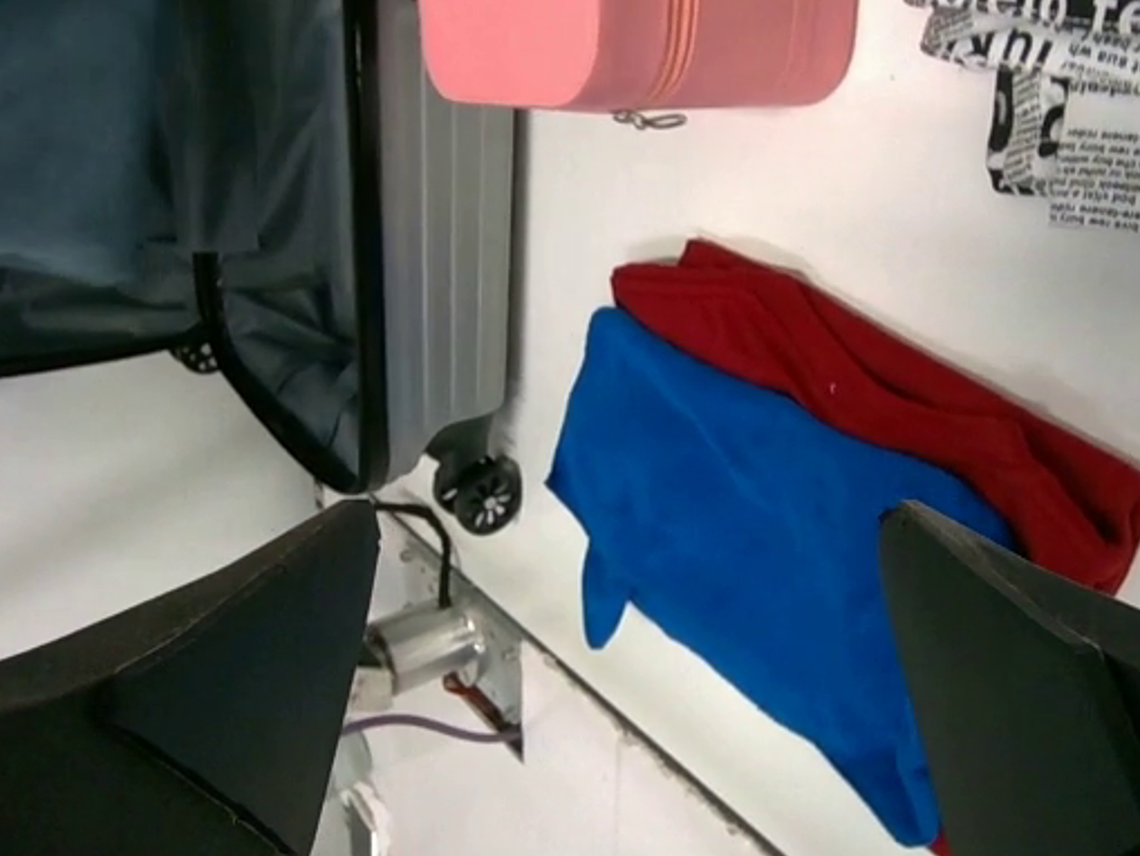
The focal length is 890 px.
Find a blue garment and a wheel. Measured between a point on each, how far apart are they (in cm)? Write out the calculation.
Blue garment: pixel (729, 512), depth ≈ 44.5 cm
Wheel: pixel (489, 487), depth ≈ 64.3 cm
Gap across the image ≈ 15.5 cm
Depth gap = 64.3 − 44.5 = 19.8 cm
Total distance = √(gap across the image² + depth gap²) = √(15.5² + 19.8²) = 25.1 cm
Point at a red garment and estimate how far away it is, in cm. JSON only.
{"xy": [1071, 500], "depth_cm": 30.5}
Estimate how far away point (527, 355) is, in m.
0.61
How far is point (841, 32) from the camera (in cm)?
36.1
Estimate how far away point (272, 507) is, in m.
1.03
